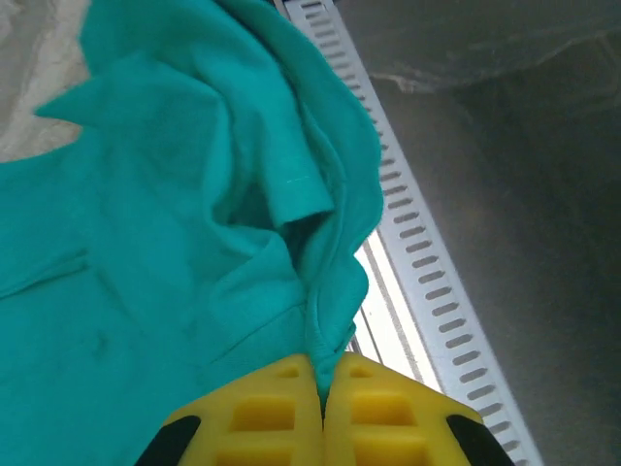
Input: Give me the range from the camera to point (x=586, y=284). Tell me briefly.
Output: Roughly 255 mm.
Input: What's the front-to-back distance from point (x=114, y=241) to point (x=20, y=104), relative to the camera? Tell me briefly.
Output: by 39 mm
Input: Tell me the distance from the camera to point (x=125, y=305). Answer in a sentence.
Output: I'd say 228 mm.
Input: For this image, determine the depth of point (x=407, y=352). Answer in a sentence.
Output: It's 238 mm away.
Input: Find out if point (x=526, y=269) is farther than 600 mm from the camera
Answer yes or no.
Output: No.
